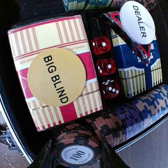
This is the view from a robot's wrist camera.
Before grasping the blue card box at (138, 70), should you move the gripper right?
Yes
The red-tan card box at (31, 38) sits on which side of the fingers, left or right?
left
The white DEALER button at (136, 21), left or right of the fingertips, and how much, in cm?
5.7 cm right, more or less.
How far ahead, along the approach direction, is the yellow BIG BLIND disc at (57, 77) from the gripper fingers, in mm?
Close to 23 mm.
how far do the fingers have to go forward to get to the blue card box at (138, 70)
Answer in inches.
Something like 1.9 in.
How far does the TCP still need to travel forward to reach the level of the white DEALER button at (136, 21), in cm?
Estimated 4.7 cm.
